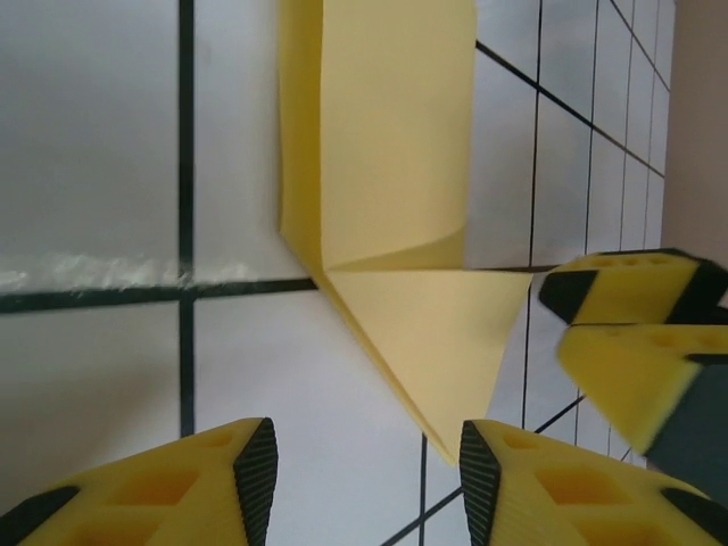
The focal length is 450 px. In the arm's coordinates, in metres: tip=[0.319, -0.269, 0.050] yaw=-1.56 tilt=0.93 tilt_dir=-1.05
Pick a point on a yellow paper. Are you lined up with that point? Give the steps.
Yellow paper: pixel (378, 71)
Going straight down, the gripper lands at: (253, 398)
Gap right in the picture ≈ 0.046 m
Gap up in the picture ≈ 0.098 m
Picture right, in the arm's axes = (cos(yaw), sin(yaw)) = (cos(-1.56), sin(-1.56)) = (0.011, -1.000)
Picture up, in the arm's axes = (-sin(yaw), cos(yaw)) = (1.000, 0.011)
Move = gap right × picture right + gap up × picture up = 0.046 × (0.011, -1.000) + 0.098 × (1.000, 0.011) = (0.099, -0.045) m
Goal = tip + move = (0.319, -0.269) + (0.099, -0.045) = (0.418, -0.314) m
Distance to move = √(0.099² + (-0.045)²) = 0.109 m
Lined up (within 0.02 m)? 0.109 ≥ 0.02, so no
